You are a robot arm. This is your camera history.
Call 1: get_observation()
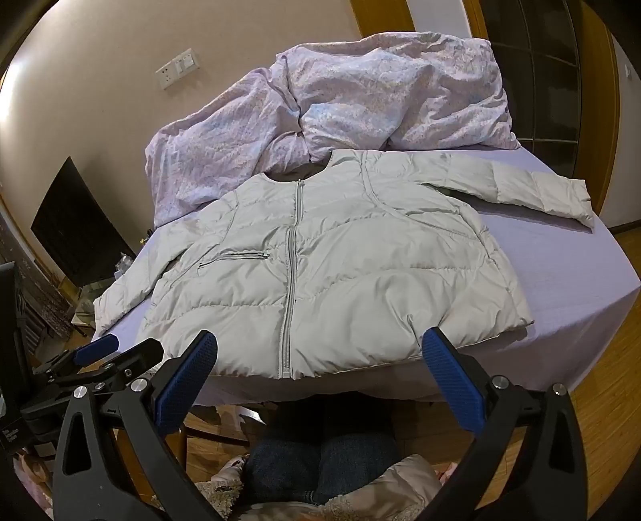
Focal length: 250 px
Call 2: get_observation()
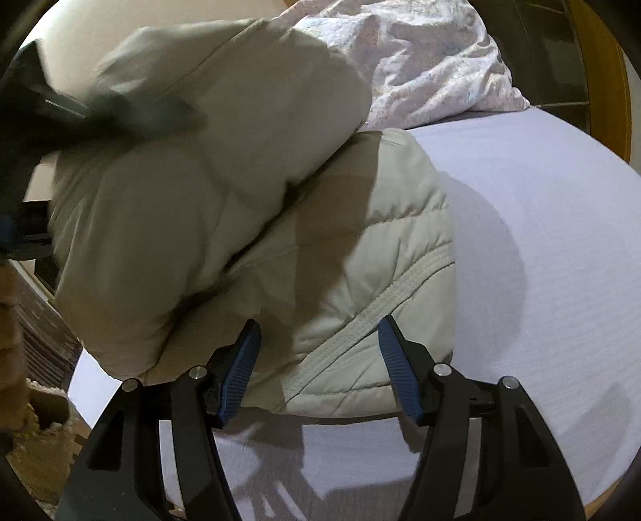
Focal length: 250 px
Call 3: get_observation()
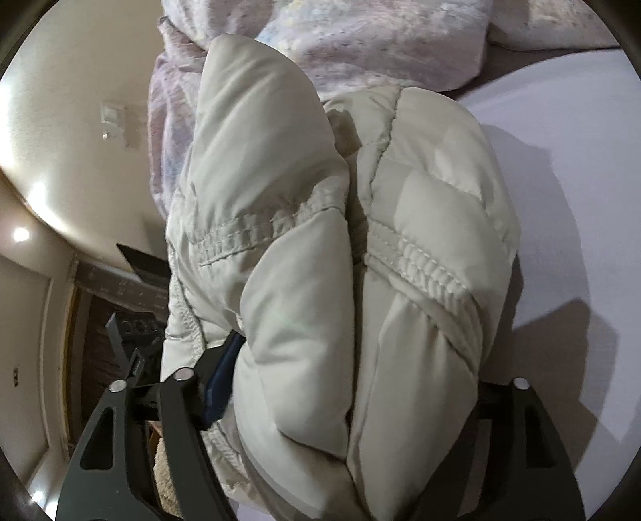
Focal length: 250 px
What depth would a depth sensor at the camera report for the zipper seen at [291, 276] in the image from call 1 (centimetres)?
33.9
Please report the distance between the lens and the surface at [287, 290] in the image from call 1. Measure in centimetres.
32.4
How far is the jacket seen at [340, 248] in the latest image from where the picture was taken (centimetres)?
7.1
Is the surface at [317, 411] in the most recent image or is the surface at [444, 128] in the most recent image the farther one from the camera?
surface at [444, 128] in the most recent image
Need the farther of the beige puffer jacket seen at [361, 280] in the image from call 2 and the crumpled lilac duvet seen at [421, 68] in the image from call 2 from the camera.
crumpled lilac duvet
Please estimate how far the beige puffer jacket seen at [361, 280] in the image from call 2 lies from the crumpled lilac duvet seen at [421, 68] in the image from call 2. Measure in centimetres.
41.6
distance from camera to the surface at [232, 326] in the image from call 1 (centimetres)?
27.9
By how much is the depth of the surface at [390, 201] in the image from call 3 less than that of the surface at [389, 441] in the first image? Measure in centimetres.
26.5
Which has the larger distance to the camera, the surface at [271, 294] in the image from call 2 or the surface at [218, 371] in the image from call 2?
surface at [271, 294] in the image from call 2
